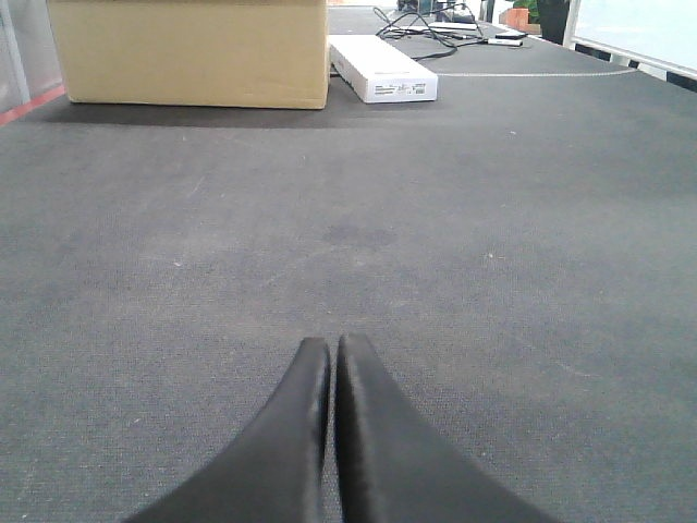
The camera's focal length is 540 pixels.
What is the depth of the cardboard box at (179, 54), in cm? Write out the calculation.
Physical size ~ 45.0 cm
Edges: (59, 54), (327, 54)
Size in the image = 327 - 59 = 268 px
Depth = focal length * physical size / size in the image = 540 * 45.0 / 268 = 90.7 cm
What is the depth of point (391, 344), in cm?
37.6
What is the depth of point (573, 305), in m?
0.422
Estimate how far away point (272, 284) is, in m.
0.443
